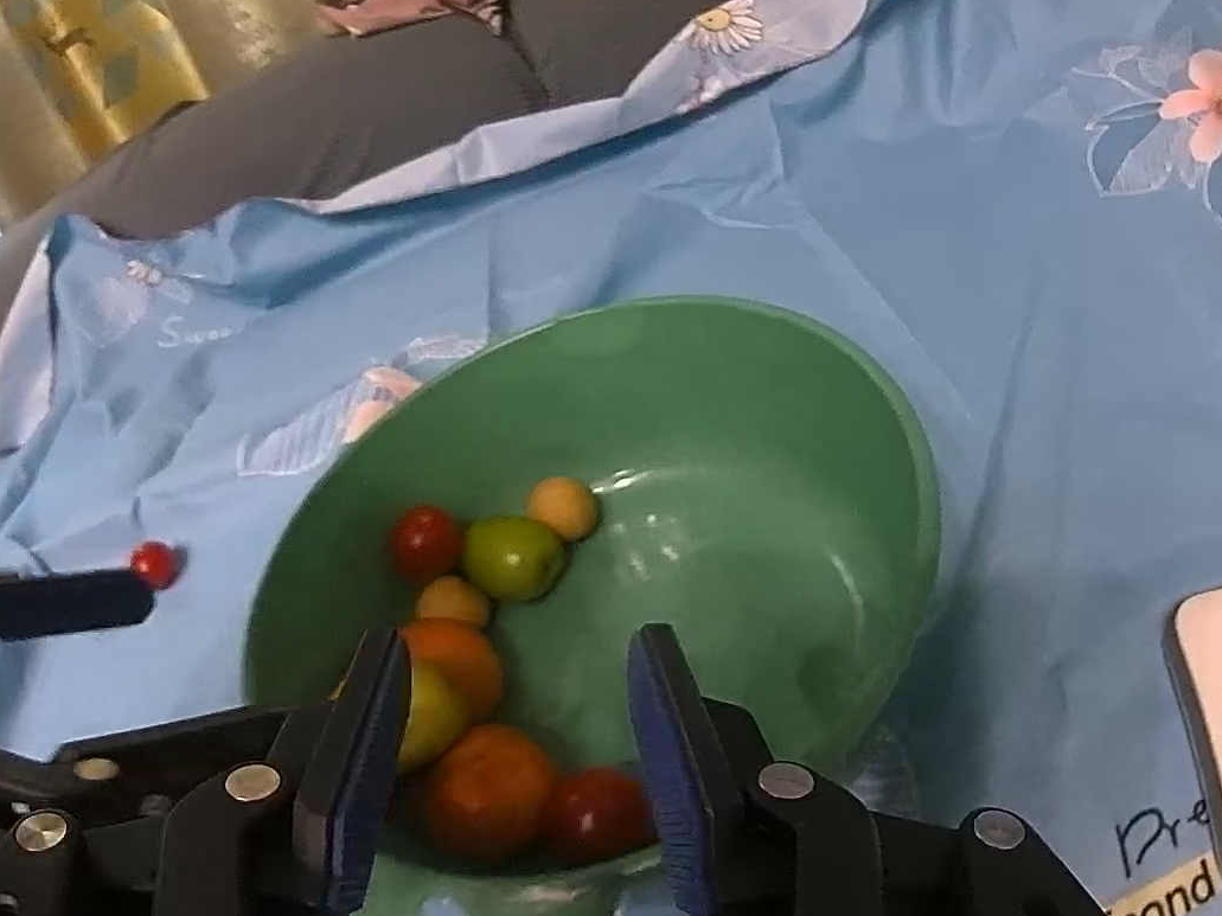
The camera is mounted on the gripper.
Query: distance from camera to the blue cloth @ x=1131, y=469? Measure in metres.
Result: Approximately 0.21 metres.
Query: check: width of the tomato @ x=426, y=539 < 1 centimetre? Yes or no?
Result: No.
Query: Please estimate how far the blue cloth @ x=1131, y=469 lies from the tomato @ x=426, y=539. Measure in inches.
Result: Roughly 11 inches.
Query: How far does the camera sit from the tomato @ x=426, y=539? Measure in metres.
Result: 0.27 metres.
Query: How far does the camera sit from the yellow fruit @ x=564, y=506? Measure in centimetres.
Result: Close to 28 centimetres.
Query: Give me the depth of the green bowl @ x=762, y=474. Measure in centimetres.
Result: It's about 25 centimetres away.
